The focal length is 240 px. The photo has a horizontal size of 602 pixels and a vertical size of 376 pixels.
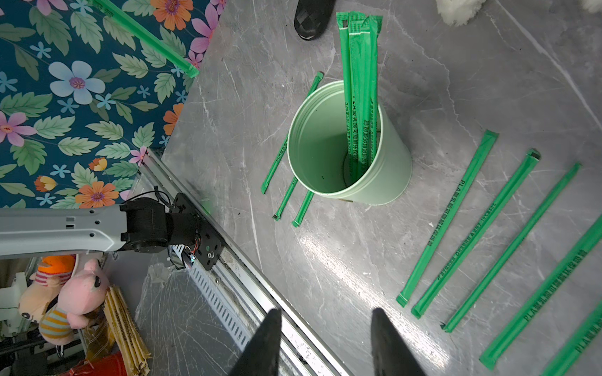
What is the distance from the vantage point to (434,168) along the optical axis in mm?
309

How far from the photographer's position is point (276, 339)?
0.290 feet

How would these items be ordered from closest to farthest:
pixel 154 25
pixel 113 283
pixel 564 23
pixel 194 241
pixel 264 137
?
1. pixel 564 23
2. pixel 264 137
3. pixel 194 241
4. pixel 154 25
5. pixel 113 283

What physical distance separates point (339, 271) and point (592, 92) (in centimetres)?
36.0

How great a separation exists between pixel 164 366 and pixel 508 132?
773mm

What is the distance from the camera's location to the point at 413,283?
30.5 centimetres

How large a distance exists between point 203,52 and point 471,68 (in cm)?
67.6

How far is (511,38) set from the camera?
27.7cm

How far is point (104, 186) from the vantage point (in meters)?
0.716

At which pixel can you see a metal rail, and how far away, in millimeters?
(247,269), 468 millimeters

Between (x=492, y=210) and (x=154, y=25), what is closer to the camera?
(x=492, y=210)

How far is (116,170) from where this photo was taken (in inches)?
28.07

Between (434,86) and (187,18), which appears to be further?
(187,18)

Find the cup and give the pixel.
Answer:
(390, 171)

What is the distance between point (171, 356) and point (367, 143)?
62.6 cm

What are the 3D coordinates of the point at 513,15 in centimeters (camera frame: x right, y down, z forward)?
(26.9, -20.4, 27.8)

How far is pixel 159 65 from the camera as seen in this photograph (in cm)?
65.0

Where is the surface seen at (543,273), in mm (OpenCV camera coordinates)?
(263, 87, 237)

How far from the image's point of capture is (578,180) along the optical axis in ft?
0.755
